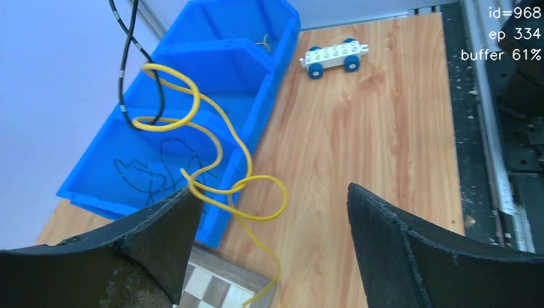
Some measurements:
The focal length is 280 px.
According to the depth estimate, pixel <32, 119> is 51.7 cm from the camera.
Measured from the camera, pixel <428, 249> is 7.2 cm away.
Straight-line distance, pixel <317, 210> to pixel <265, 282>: 11.6 cm.
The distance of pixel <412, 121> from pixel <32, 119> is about 67.1 cm.
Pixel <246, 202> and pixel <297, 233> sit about 9.5 cm from each other.
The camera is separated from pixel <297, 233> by 37.4 cm.
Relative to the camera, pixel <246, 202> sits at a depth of 42.3 cm.
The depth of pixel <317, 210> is 38.2 cm.
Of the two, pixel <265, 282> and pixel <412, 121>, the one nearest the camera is pixel <265, 282>.
